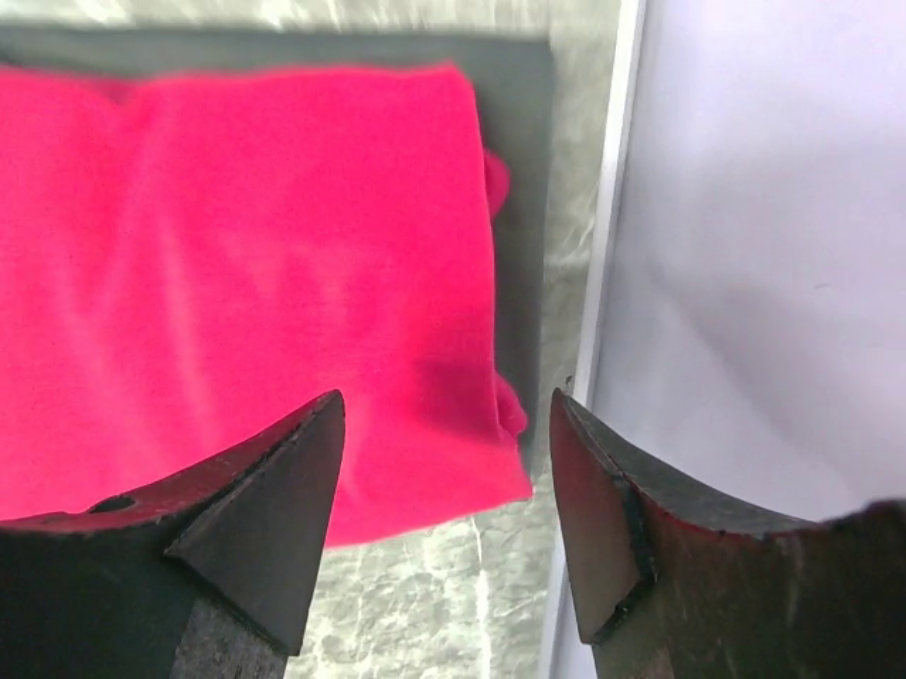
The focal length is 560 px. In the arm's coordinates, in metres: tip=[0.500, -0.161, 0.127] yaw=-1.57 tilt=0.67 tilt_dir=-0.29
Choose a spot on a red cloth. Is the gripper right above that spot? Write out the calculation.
Red cloth: at (231, 248)
Going straight down, the gripper lands at: (413, 346)
Error right in the picture ≈ -0.061 m
Error up in the picture ≈ 0.038 m
Picture right, in the arm's axes = (cos(yaw), sin(yaw)) = (cos(-1.57), sin(-1.57)) = (0.001, -1.000)
Picture up, in the arm's axes = (-sin(yaw), cos(yaw)) = (1.000, 0.001)
Move = error right × picture right + error up × picture up = -0.061 × (0.001, -1.000) + 0.038 × (1.000, 0.001) = (0.038, 0.061) m
Target = tip + move = (0.500, -0.161) + (0.038, 0.061) = (0.538, -0.100) m
Length of the move = √(0.038² + 0.061²) = 0.072 m
Lined up (within 0.02 m)? 0.072 ≥ 0.02, so no
